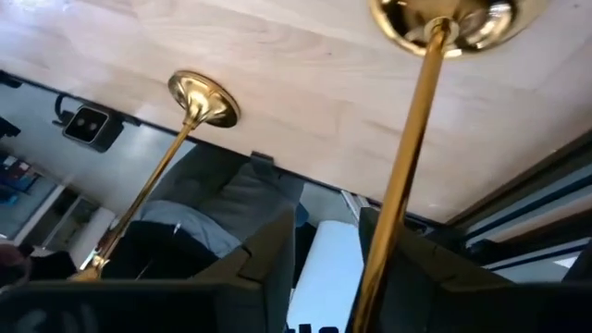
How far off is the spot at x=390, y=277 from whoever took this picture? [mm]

75

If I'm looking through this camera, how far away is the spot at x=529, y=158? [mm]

188

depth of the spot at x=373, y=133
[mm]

225

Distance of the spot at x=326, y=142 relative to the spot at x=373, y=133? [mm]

47

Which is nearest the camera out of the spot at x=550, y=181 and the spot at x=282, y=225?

spot at x=282, y=225

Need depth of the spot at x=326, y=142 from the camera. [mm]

260

